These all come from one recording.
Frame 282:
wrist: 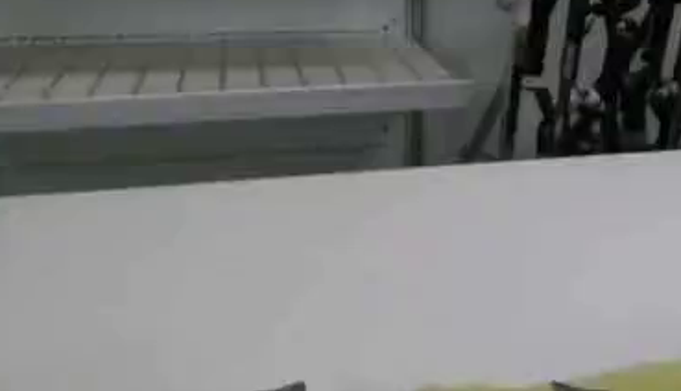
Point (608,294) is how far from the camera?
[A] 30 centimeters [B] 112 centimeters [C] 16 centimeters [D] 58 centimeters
A
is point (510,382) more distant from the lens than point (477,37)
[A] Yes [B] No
B
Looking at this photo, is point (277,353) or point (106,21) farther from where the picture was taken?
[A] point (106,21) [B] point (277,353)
A
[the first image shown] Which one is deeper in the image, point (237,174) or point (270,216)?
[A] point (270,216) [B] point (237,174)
B
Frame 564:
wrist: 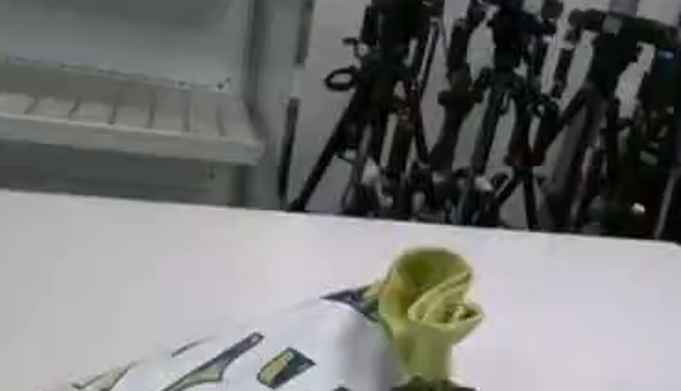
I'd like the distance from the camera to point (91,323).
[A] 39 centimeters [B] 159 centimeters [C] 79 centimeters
A
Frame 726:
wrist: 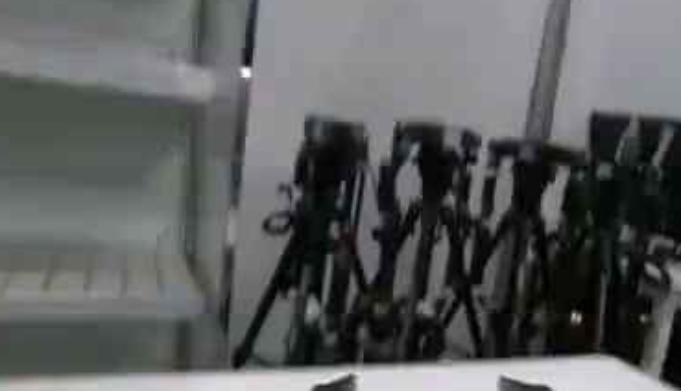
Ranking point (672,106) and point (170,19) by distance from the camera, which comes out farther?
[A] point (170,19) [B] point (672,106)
B
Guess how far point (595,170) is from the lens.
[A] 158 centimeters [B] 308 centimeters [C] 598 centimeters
A
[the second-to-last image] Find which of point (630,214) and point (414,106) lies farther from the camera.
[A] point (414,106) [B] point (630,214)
B
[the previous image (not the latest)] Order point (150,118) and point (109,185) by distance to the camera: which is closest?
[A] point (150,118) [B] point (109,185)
A
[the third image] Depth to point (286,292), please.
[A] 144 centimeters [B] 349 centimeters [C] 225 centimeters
A
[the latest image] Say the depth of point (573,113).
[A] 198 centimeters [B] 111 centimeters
A
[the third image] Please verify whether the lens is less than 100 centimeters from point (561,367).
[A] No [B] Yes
B
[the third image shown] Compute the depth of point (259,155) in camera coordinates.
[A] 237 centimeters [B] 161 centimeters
B
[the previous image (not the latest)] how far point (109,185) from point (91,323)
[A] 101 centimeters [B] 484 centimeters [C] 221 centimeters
A
